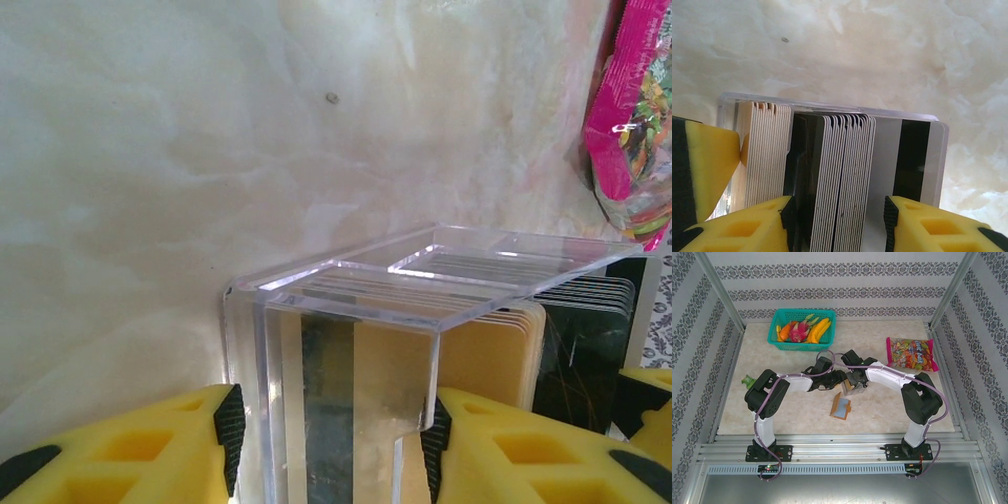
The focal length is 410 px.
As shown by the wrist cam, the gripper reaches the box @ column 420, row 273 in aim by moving up.
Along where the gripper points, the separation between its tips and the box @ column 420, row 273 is 3.2 cm.
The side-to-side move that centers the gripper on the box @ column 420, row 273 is 2.4 cm to the right.
